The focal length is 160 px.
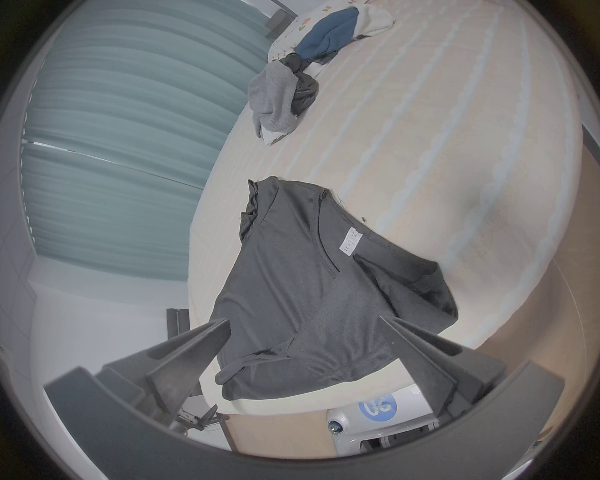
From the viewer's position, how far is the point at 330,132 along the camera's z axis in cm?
25.8

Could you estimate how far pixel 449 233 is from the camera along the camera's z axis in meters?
0.120

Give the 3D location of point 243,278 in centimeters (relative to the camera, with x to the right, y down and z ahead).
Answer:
(-13.3, 9.1, 37.0)

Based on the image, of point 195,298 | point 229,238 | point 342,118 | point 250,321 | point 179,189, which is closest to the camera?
point 342,118

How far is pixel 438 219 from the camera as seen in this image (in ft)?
0.423

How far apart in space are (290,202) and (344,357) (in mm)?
243

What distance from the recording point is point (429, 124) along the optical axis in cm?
13.7

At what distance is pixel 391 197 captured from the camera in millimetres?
170

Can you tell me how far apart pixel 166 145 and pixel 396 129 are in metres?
1.683

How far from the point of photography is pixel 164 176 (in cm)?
118.3

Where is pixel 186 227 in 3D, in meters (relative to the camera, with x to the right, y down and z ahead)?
(-1.325, -0.154, 1.656)

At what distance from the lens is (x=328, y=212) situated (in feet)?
0.758

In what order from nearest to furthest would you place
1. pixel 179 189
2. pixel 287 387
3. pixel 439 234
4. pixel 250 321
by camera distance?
pixel 439 234 < pixel 287 387 < pixel 250 321 < pixel 179 189

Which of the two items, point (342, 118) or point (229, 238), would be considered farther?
point (229, 238)

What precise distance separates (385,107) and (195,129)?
1539mm

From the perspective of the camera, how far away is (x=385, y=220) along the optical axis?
0.172m

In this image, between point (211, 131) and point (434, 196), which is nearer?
point (434, 196)

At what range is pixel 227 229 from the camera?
1.716 ft

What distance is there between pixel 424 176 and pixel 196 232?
1.256 metres

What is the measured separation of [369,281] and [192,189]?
178.3 centimetres

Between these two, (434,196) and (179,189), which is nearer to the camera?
(434,196)

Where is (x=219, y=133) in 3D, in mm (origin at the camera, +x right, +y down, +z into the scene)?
(-707, -945, 1179)

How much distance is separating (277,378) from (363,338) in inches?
7.67
